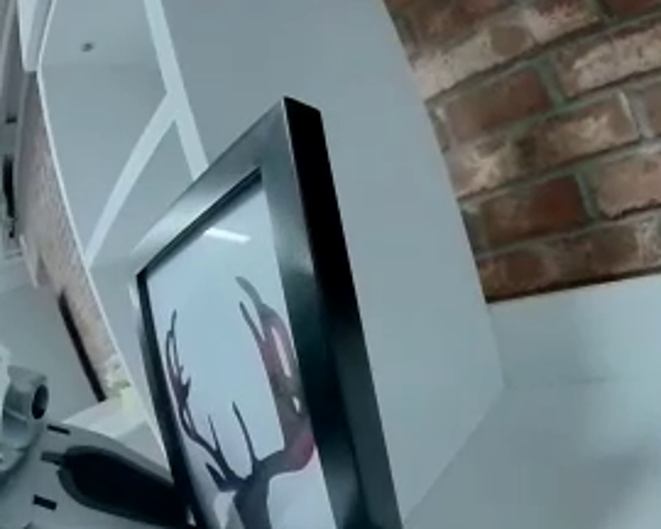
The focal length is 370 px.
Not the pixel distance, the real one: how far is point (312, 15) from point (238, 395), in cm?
24.4
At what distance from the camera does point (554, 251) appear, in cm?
34.3
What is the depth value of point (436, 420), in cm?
22.1
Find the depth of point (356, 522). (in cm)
9.0
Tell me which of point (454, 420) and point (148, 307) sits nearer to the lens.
point (148, 307)
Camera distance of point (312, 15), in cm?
24.1
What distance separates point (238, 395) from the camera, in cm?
12.9
